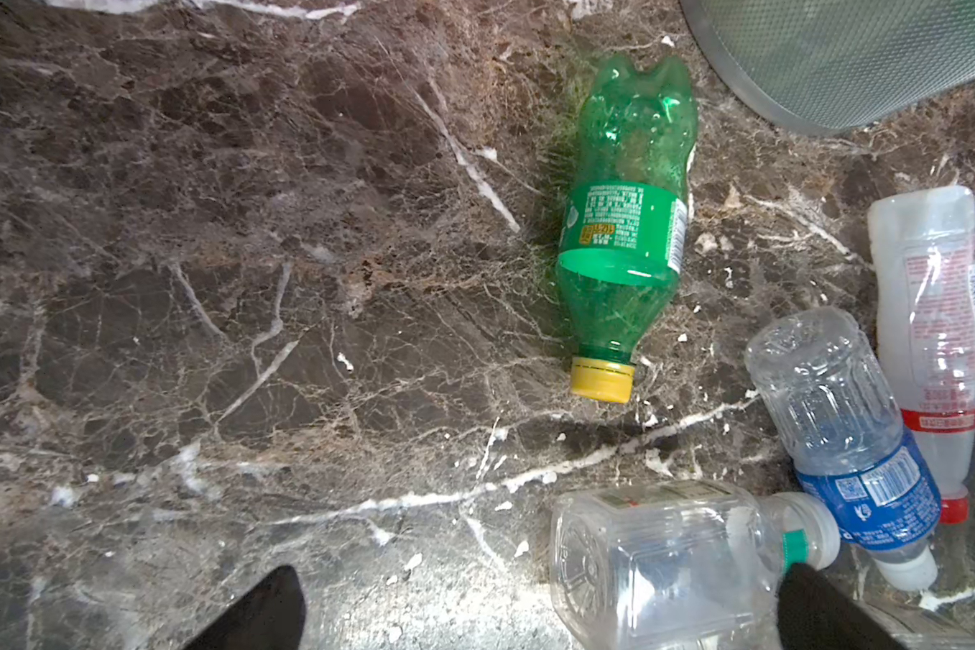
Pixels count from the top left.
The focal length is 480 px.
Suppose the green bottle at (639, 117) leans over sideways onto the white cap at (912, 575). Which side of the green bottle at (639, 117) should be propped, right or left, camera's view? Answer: right
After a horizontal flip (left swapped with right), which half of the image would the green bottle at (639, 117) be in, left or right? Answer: left
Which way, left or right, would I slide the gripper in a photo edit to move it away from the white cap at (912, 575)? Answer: left
